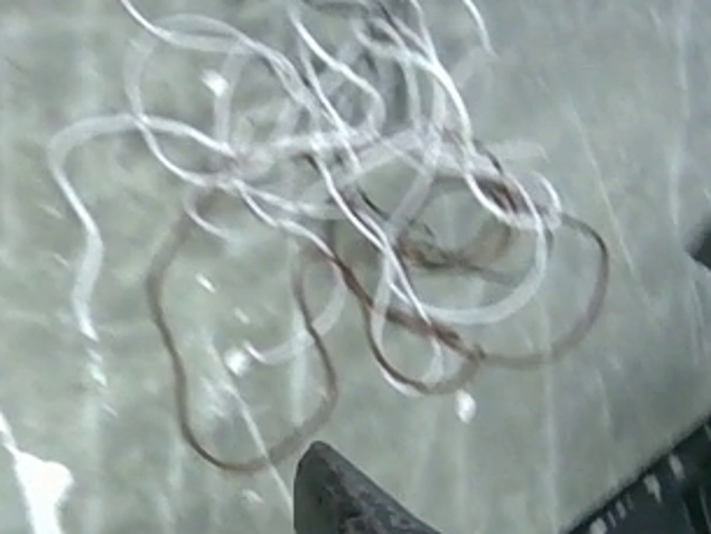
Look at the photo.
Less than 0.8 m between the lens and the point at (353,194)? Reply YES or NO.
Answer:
YES
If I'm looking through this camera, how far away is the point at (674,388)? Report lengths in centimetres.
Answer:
Roughly 49 cm.
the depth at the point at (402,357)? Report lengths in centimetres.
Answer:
About 39 cm from the camera.
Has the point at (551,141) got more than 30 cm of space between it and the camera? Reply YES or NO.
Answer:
YES
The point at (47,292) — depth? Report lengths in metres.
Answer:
Roughly 0.30 m.
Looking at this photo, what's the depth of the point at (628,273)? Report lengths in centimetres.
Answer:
Somewhere near 47 cm.
